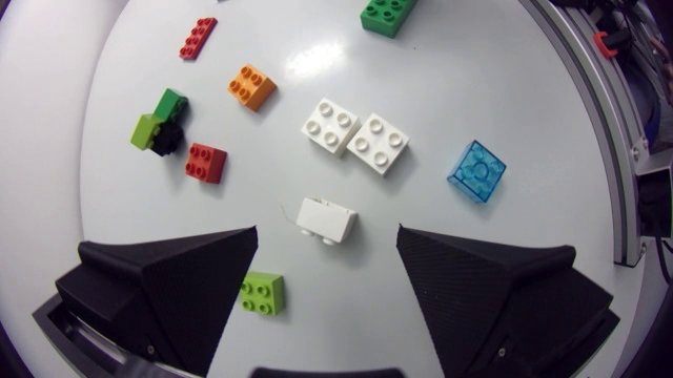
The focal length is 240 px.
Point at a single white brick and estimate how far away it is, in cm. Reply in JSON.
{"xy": [327, 219], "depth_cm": 14.6}
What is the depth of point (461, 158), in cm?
15.0
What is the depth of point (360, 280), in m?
0.17
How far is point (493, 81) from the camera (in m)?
0.15
